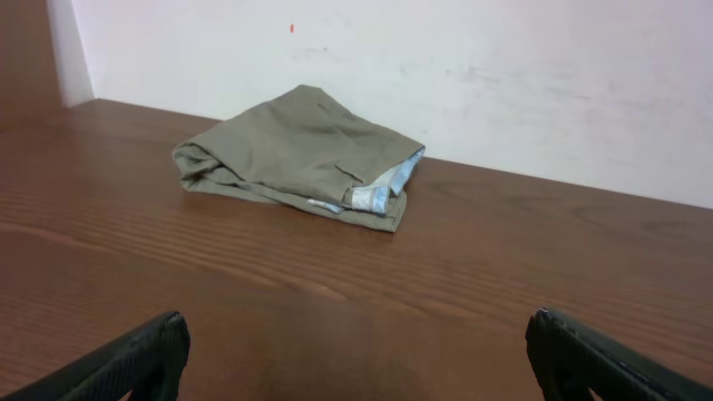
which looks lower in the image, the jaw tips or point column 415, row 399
Point column 415, row 399 is lower in the image.
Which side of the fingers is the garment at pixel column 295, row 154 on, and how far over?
I'd say 3.3 in left.
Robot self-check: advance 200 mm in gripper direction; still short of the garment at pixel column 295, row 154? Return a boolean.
True
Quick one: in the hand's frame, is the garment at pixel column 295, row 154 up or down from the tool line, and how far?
Move the gripper 3.3 in down.
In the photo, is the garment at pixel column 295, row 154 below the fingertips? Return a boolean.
False.
